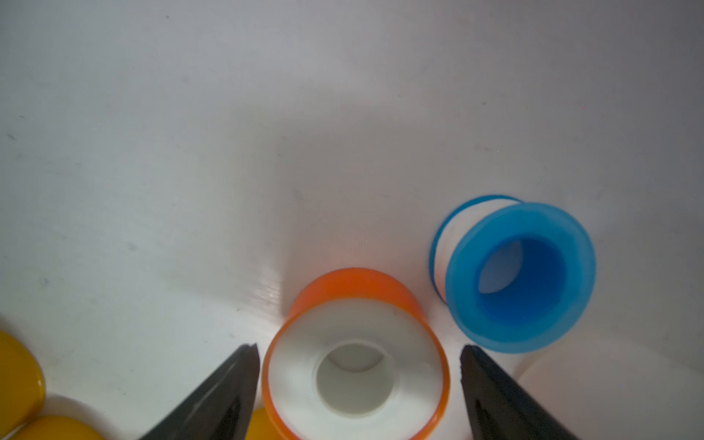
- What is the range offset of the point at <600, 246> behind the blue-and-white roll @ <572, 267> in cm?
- 2.1 cm.
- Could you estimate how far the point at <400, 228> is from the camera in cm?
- 10.9 cm.
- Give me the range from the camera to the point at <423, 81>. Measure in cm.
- 9.7 cm.
